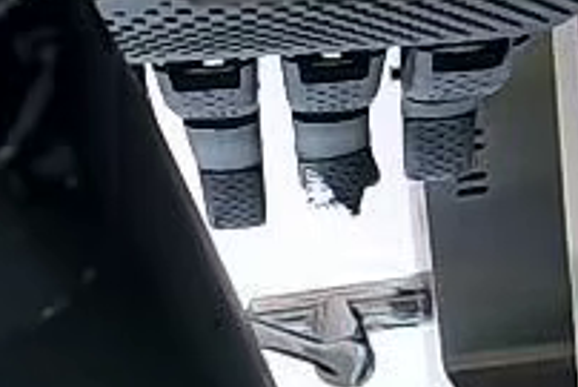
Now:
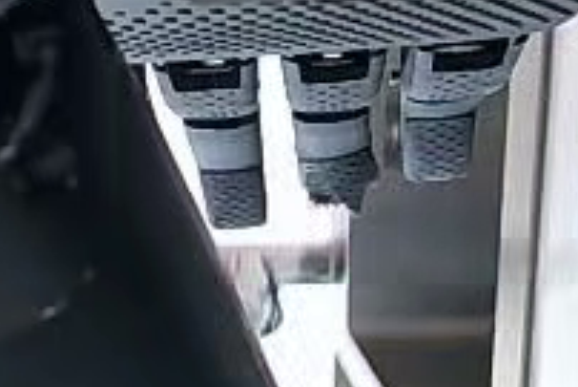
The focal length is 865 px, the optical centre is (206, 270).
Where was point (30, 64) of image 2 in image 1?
on the gripper
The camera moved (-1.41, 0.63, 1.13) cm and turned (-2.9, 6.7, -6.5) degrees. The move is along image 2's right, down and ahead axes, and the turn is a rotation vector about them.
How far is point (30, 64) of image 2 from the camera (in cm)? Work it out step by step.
Match in image 1: it moves with the camera, so can't triangulate
Depth by eye ≈ 6.1 cm
